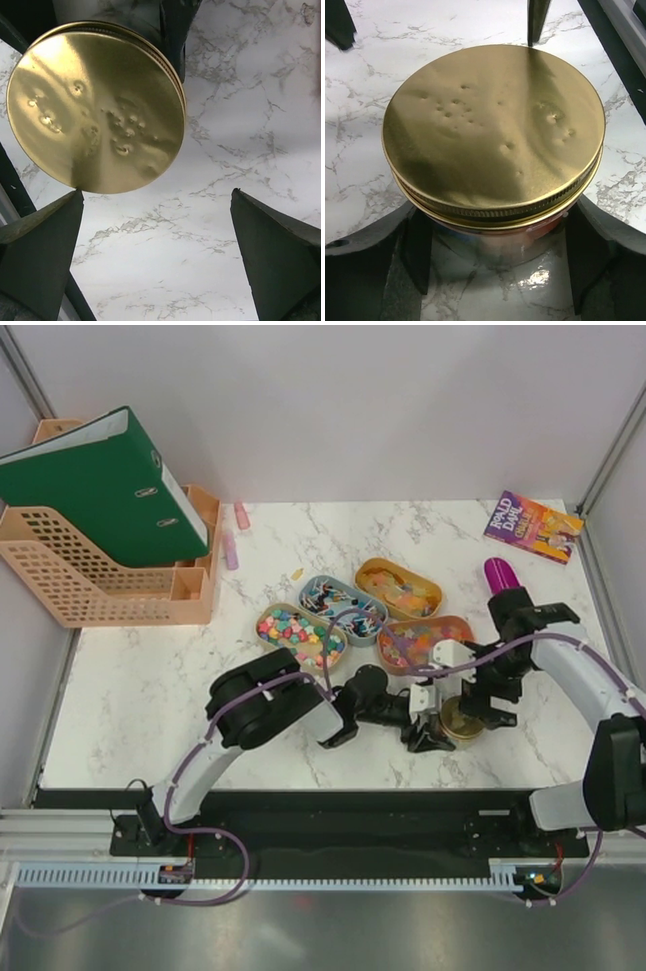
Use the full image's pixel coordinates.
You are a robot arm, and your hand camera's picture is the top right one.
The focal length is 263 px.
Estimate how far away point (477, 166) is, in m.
0.082
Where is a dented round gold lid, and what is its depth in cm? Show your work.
Position in the image: (492, 130)
Edges: (382, 131), (604, 131)
Size in pixels = 604 - 382 = 222 px
Actual size ~ 7.6 cm
Distance = focal length * actual size / size in pixels = 263 * 7.6 / 222 = 9.0 cm
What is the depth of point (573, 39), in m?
0.243
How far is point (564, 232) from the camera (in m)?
0.143
